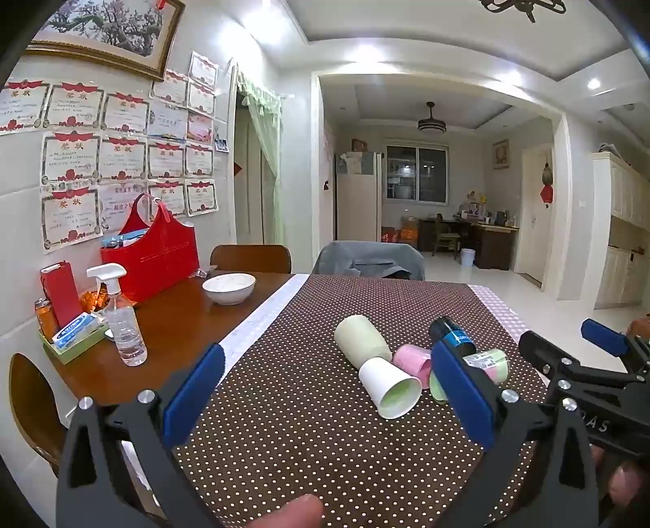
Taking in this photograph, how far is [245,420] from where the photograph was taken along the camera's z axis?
30.1cm

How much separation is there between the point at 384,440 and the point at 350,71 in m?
2.910

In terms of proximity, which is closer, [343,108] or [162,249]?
[162,249]

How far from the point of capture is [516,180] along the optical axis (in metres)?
3.112

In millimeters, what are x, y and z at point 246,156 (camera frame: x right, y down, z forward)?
(-805, -1174, 2245)

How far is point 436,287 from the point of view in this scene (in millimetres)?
810

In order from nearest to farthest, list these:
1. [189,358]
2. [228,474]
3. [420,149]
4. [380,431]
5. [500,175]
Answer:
[228,474] → [380,431] → [189,358] → [500,175] → [420,149]

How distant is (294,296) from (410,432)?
0.546 m

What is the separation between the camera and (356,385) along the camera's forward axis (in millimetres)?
385

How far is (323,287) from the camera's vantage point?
82.7cm

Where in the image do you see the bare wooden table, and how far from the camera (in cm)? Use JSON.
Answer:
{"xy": [179, 325], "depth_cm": 55.6}

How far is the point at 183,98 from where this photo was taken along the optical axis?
917 millimetres

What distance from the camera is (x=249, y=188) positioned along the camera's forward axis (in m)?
2.350

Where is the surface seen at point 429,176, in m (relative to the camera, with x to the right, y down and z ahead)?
(2.163, -2.026, 4.679)

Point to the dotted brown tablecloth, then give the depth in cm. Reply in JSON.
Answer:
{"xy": [309, 439], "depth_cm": 27.6}

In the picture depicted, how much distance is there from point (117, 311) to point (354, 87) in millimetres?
3568

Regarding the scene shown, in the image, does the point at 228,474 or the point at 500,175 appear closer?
the point at 228,474

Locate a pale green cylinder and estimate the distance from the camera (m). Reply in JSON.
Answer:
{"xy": [362, 335], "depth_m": 0.423}

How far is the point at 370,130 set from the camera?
4513mm

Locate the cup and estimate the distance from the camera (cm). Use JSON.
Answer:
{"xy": [389, 388], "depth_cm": 29.3}

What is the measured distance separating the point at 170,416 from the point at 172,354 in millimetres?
482
